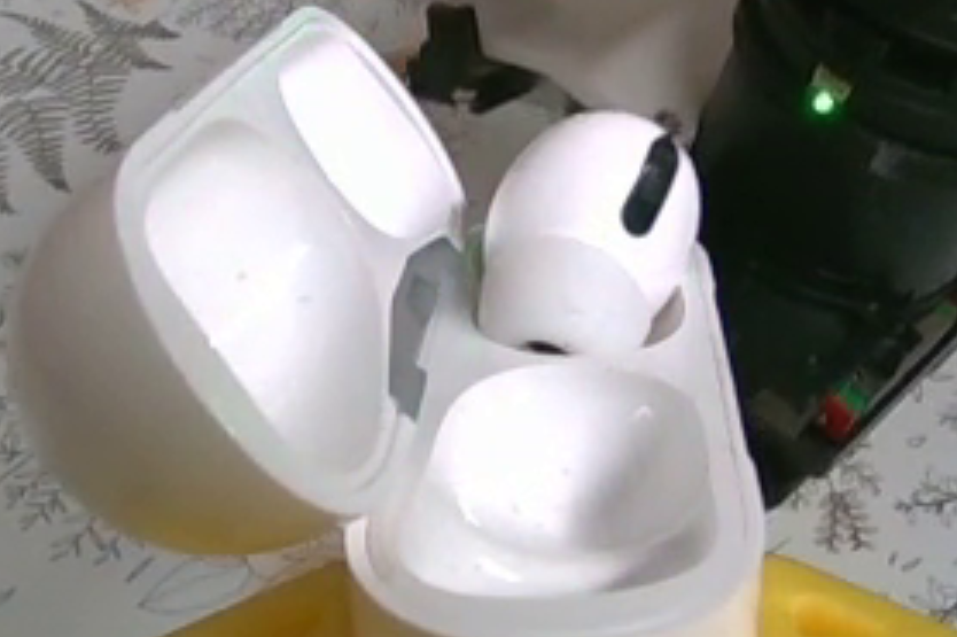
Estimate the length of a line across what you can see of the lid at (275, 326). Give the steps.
Real size ≈ 2.1 cm
Endpoints: (120, 158), (395, 457)
Apparent size = √((395 - 120)² + (457 - 158)²) = 406 px
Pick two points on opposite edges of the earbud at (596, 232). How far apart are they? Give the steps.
Real size ≈ 1.5 cm
Endpoints: (487, 226), (694, 239)
Apparent size = √((694 - 487)² + (239 - 226)²) = 207 px
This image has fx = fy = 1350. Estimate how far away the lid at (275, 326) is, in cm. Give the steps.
Distance = focal length · real size / apparent size = 1350 · 2.1 / 406 = 7.0 cm
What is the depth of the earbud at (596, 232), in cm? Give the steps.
Distance = focal length · real size / apparent size = 1350 · 1.5 / 207 = 9.8 cm
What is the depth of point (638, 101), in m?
0.271
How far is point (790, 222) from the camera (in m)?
0.235
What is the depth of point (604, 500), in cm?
7.3
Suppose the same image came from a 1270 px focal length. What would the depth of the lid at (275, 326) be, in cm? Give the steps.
Distance = focal length · real size / apparent size = 1270 · 2.1 / 406 = 6.6 cm
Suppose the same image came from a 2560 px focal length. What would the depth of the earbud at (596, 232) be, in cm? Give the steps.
Distance = focal length · real size / apparent size = 2560 · 1.5 / 207 = 18.6 cm
